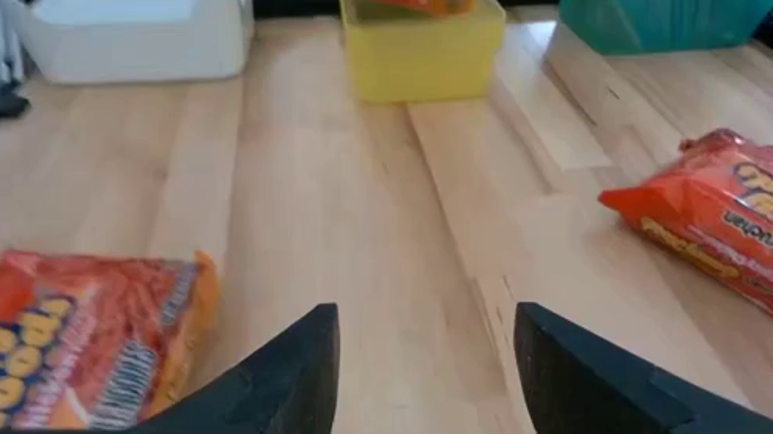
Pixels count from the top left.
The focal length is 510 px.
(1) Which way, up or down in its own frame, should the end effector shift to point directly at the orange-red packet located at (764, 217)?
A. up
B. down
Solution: B
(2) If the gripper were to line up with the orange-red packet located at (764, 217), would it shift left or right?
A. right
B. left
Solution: A
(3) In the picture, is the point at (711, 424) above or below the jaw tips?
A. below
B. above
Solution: A
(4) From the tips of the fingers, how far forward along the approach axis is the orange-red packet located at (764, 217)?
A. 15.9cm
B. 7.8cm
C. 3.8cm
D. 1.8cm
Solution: A
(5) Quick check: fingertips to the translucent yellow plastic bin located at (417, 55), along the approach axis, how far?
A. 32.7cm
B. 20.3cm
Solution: A
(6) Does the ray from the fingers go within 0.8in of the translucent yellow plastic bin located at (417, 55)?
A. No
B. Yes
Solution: A
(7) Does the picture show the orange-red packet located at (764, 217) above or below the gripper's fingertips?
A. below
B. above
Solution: B
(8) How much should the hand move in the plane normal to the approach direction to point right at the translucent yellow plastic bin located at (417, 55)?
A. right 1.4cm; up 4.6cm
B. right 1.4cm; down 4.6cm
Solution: A
